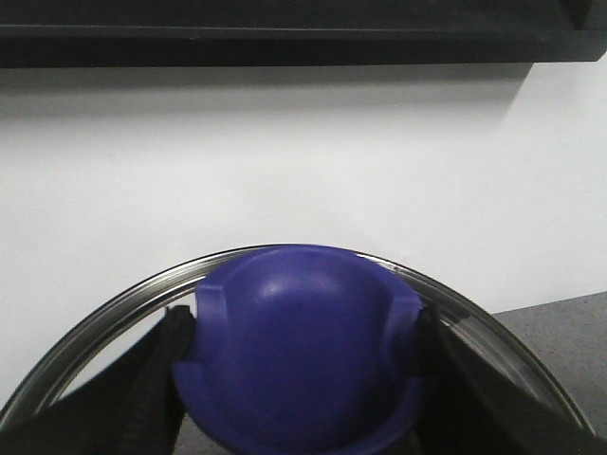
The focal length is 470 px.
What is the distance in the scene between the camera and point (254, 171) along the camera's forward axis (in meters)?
0.389

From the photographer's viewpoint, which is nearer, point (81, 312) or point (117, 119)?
point (117, 119)

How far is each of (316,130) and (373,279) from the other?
0.927 feet

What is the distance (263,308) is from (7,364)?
37.4 centimetres

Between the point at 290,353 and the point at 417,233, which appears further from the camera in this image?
the point at 417,233

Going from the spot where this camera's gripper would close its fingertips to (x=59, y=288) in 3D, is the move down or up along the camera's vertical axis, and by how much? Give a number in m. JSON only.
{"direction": "down", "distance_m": 0.031}

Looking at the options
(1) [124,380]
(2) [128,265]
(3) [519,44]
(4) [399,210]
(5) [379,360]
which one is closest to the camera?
(1) [124,380]

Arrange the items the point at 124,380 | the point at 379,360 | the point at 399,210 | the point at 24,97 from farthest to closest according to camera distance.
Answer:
1. the point at 399,210
2. the point at 24,97
3. the point at 379,360
4. the point at 124,380

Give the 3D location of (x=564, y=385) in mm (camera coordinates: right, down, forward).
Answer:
(253, 172, 458)

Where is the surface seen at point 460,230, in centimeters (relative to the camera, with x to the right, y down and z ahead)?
(16.2, 2.3, 48.5)

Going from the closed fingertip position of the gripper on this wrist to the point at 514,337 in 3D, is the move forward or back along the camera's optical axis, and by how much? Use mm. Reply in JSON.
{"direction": "forward", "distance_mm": 55}

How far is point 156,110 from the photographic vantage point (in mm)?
345

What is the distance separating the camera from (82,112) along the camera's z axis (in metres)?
0.329

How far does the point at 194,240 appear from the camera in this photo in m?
0.398

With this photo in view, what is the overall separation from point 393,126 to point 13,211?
1.008 ft

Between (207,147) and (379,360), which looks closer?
(379,360)

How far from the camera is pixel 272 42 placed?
284 mm

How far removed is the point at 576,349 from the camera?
1.650 feet

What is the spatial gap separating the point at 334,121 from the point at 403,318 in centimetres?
29.8

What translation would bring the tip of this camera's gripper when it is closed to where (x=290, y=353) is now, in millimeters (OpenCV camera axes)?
(-3, 4, 2)

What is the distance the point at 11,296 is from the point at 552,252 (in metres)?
0.540

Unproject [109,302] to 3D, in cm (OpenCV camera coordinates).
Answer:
(-6.9, 3.4, 16.8)

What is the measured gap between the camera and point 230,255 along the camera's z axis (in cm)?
19.1

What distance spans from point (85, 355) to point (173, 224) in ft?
0.772

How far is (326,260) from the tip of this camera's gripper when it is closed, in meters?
0.024

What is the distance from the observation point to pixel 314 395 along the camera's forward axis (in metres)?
0.111

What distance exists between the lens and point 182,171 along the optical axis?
37.0 cm
